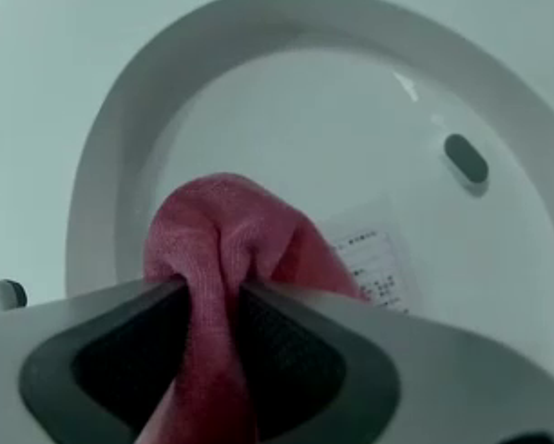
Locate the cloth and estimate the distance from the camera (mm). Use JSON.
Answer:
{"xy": [218, 252], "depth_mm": 112}

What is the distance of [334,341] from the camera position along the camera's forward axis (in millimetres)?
74

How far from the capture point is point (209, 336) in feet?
0.357

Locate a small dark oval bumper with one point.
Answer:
(468, 158)

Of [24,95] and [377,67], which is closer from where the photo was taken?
[377,67]

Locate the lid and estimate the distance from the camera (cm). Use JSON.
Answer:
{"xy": [352, 113], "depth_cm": 18.3}

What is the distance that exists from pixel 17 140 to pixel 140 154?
25.9cm

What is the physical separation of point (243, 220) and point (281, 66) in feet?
0.430

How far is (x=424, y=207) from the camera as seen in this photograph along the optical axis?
192 millimetres

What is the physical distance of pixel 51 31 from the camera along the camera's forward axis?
21.9 centimetres

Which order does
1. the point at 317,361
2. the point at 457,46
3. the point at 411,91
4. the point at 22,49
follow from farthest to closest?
the point at 22,49
the point at 411,91
the point at 457,46
the point at 317,361

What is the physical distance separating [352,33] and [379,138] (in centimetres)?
7.7

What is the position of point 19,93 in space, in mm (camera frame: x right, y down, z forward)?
(-357, -162, 243)

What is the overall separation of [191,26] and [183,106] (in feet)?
0.205

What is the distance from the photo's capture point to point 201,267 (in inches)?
4.26

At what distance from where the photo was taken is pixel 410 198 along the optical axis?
0.191 meters

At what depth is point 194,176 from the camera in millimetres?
200

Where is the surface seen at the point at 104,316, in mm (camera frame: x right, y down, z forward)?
(-48, 30, 71)

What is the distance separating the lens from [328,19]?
160mm

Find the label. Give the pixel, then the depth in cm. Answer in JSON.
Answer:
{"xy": [373, 260], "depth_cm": 20.2}

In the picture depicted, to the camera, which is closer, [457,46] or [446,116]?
[457,46]
